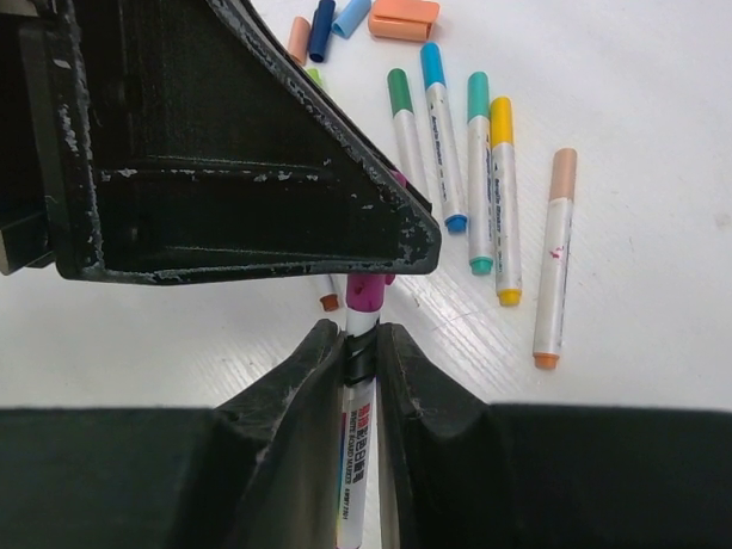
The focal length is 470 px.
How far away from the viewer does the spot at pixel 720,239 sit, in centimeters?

Approx. 24.5 centimeters

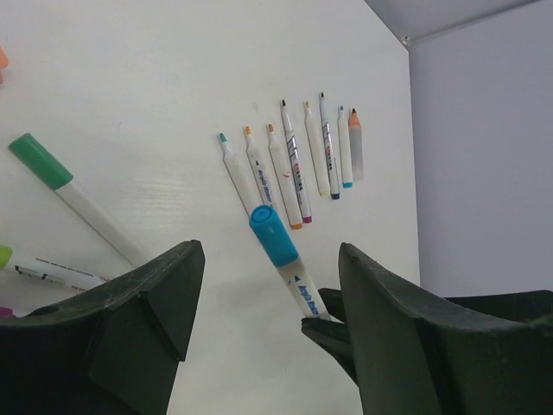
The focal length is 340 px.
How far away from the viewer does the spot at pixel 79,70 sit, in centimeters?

Approx. 19.9 centimeters

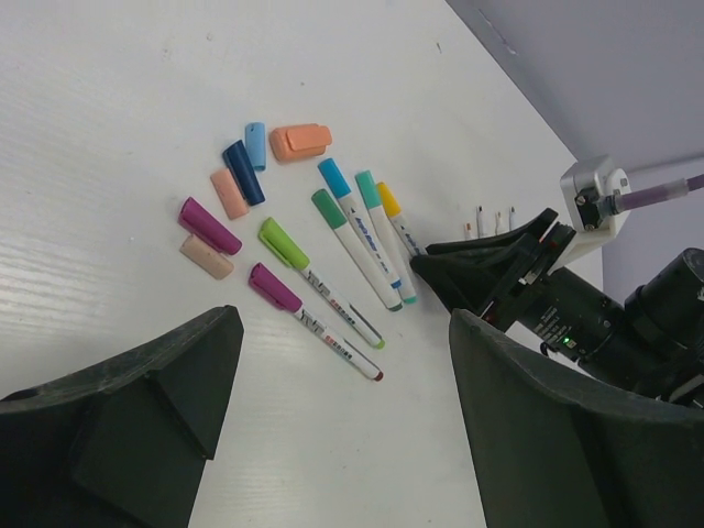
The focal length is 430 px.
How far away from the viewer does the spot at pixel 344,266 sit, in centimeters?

Approx. 33.9 centimeters

